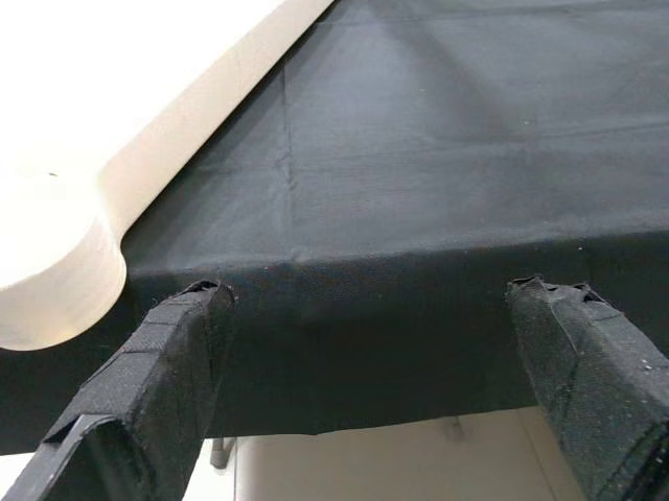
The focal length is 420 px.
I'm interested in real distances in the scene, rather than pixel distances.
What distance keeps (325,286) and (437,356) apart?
2.42 inches

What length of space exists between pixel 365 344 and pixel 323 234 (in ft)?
0.174

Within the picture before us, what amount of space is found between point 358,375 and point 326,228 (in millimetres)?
69

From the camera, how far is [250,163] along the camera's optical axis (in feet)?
0.776

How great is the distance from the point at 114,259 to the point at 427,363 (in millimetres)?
139

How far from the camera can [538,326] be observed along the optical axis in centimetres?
8.9

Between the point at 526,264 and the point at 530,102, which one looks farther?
the point at 530,102

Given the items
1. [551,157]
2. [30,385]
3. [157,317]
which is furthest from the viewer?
[551,157]

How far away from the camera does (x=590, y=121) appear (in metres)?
0.255

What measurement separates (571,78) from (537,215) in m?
0.158

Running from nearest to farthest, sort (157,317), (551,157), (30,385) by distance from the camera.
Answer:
(157,317), (30,385), (551,157)

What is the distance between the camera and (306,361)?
19.0 centimetres

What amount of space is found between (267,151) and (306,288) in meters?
0.099

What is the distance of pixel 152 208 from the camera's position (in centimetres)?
21.1

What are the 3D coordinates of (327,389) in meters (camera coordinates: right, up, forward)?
(-0.002, -0.068, 0.196)

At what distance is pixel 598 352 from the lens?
0.071 metres

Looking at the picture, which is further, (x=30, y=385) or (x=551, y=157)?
(x=551, y=157)

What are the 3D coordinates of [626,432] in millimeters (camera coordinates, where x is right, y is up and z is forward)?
(45, -29, 65)

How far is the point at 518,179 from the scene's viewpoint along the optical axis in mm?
218

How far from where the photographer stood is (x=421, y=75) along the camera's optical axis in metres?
0.309

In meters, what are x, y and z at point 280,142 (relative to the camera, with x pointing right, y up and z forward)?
(-0.030, 0.060, 0.251)

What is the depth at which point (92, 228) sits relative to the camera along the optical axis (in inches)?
5.76

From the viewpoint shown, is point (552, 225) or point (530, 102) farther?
point (530, 102)
